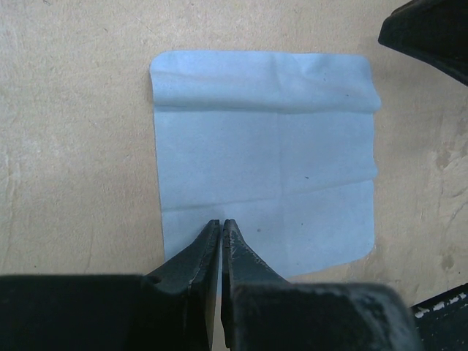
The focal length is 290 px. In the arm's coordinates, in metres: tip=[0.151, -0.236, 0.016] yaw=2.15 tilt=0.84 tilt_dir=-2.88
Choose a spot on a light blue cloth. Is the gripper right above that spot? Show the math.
Light blue cloth: pixel (265, 133)
Going straight down, the gripper lands at: (218, 223)
Error right in the picture ≈ 0.026 m
Error up in the picture ≈ 0.049 m
Picture right, in the arm's axes = (cos(yaw), sin(yaw)) = (cos(2.15), sin(2.15)) = (-0.547, 0.837)
Picture up, in the arm's axes = (-sin(yaw), cos(yaw)) = (-0.837, -0.547)
Move = error right * picture right + error up * picture up = 0.026 * (-0.547, 0.837) + 0.049 * (-0.837, -0.547) = (-0.055, -0.005) m
Target = tip + move = (0.151, -0.236) + (-0.055, -0.005) = (0.096, -0.241) m
Length of the move = sqrt((-0.055)^2 + (-0.005)^2) = 0.055 m
Lined up (within 0.02 m)? 0.055 >= 0.02, so no
